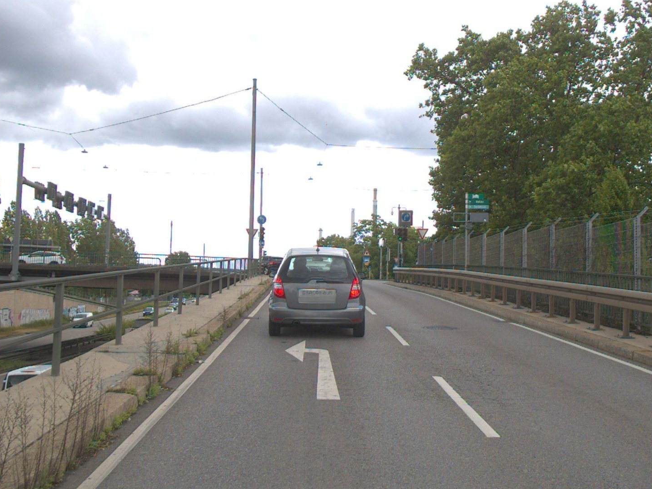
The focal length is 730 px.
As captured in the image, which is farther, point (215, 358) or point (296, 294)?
point (296, 294)

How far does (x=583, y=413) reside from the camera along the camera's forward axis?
7133 millimetres

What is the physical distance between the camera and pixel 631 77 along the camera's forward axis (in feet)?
102

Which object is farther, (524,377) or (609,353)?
(609,353)

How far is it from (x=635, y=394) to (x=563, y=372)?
4.84 feet

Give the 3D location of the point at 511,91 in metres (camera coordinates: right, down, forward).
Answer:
(7.40, -5.80, 28.94)

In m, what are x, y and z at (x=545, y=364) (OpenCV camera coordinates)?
(3.07, 1.60, 10.17)

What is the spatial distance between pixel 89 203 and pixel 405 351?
5855 centimetres

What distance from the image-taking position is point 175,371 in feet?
28.8

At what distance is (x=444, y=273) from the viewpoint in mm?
29410

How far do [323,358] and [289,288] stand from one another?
7.56 feet

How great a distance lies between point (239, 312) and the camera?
1689cm

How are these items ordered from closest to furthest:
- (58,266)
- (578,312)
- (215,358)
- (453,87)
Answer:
1. (215,358)
2. (578,312)
3. (453,87)
4. (58,266)

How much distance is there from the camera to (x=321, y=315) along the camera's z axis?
40.7ft

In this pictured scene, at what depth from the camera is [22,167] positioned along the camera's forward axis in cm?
4967

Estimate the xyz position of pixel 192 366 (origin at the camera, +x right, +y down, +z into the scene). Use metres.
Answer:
(-1.74, 1.51, 9.54)

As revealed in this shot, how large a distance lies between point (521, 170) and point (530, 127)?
8.19ft

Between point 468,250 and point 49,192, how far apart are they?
37.0 meters

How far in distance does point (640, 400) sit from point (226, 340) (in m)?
6.79

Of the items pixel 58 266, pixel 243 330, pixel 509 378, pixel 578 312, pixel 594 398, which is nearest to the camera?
pixel 594 398

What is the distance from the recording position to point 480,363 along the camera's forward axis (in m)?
10.3

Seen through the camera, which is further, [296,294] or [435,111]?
[435,111]

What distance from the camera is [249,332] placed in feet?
44.7
